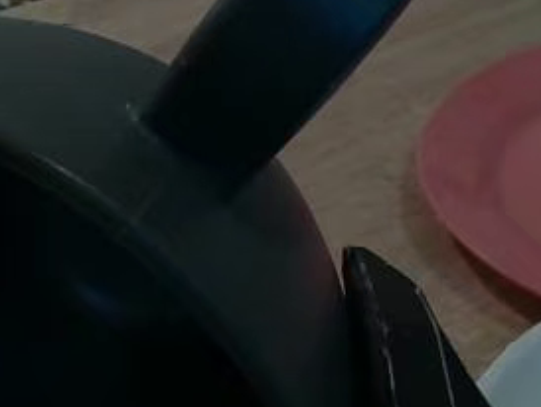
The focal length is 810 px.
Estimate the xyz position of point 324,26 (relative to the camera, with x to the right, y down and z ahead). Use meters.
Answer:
(0.005, -0.015, 0.068)

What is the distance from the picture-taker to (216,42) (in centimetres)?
6.9

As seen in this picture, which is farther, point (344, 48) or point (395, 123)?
point (395, 123)

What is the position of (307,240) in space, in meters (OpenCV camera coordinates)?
(0.004, 0.004, 0.085)

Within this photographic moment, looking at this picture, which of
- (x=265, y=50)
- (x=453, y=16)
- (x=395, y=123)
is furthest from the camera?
(x=453, y=16)

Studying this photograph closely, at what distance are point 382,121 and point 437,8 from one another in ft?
0.459

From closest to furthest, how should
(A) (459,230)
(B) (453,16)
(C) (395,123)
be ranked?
(A) (459,230) → (C) (395,123) → (B) (453,16)

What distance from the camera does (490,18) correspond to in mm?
477

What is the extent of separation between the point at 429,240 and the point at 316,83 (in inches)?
9.97

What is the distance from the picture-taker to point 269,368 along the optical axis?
0.216 ft

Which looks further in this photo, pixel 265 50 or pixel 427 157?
pixel 427 157

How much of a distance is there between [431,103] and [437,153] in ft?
0.226

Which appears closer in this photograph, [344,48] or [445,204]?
[344,48]

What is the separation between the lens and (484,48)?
445 mm

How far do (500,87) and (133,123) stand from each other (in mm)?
331

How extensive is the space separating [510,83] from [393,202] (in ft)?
0.306

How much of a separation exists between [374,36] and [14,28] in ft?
0.128

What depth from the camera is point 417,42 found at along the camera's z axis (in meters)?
0.464

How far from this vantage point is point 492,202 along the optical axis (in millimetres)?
317

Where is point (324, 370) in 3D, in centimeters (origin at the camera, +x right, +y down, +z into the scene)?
(0.5, 1.5, 7.6)

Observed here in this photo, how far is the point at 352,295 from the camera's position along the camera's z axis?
0.299ft

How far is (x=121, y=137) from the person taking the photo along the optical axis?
7.1 cm

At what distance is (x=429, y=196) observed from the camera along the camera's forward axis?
1.028 feet
